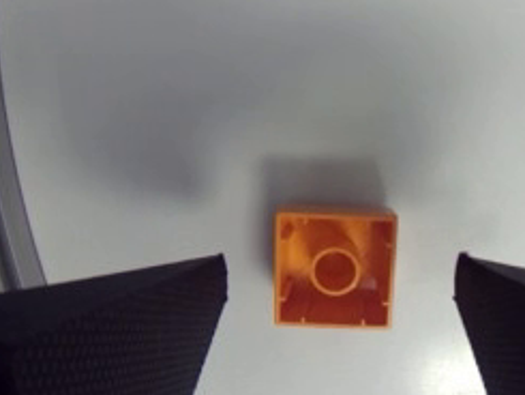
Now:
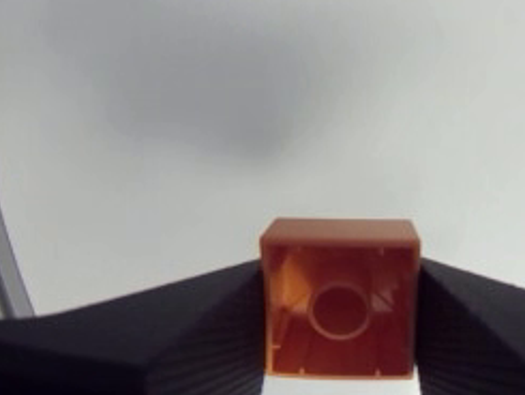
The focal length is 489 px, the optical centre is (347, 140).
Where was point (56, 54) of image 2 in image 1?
out of view
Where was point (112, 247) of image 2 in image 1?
[163, 182]
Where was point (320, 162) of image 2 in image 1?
[470, 88]
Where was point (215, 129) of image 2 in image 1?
[331, 30]
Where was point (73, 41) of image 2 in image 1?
out of view
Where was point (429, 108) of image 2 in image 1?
out of view
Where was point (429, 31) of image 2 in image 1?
out of view
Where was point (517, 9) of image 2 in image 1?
out of view
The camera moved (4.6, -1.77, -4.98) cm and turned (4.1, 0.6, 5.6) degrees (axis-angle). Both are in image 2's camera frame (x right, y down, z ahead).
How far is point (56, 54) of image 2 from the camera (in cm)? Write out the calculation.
Match in image 1: out of view, so can't triangulate
Estimated depth ≈ 20.2 cm
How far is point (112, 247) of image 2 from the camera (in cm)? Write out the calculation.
Match in image 1: (163, 182)
Lens distortion: too large to triangulate
Estimated depth ≈ 19.4 cm
